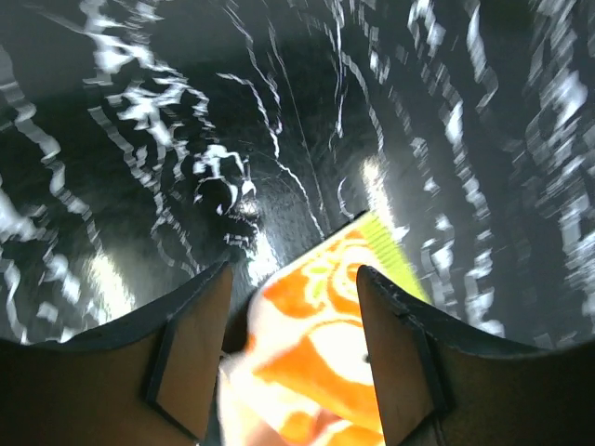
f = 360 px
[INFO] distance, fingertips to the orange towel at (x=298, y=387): 0.14 metres.
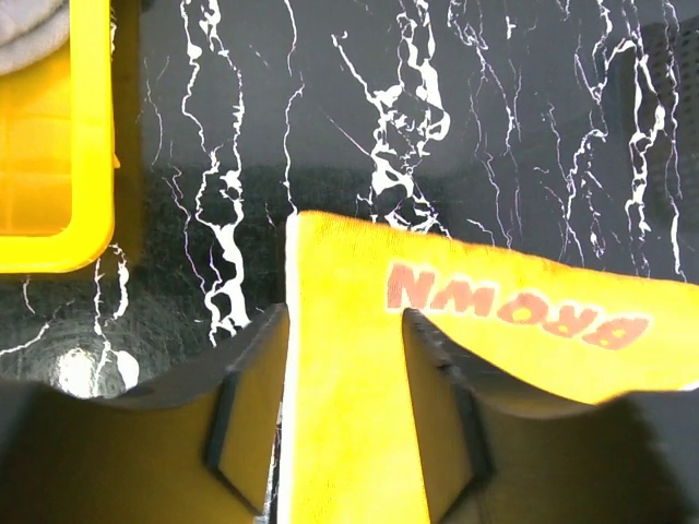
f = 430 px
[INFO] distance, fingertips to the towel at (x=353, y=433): 0.11 metres.
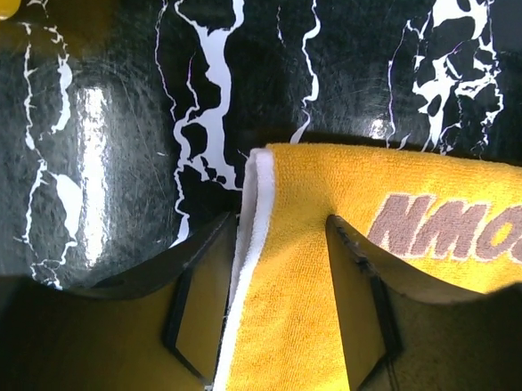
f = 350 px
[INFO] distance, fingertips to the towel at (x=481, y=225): 0.11 metres.
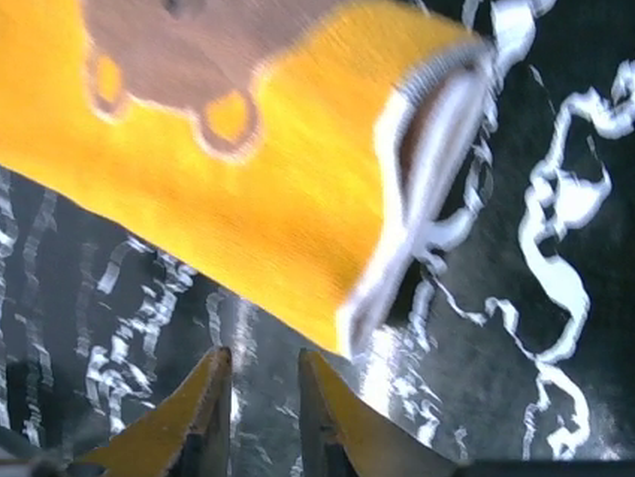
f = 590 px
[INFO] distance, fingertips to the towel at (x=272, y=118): 0.10 metres.
